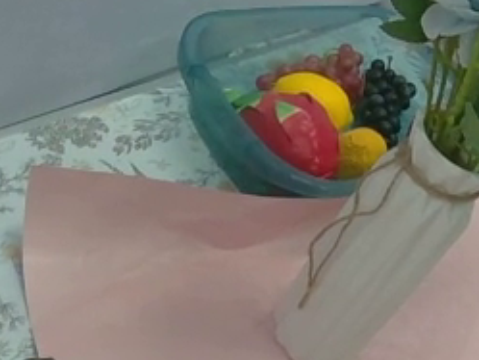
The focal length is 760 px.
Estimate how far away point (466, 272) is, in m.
0.809
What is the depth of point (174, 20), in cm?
76.8
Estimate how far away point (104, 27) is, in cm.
69.6
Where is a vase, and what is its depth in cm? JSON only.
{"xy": [406, 212], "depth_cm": 51.1}
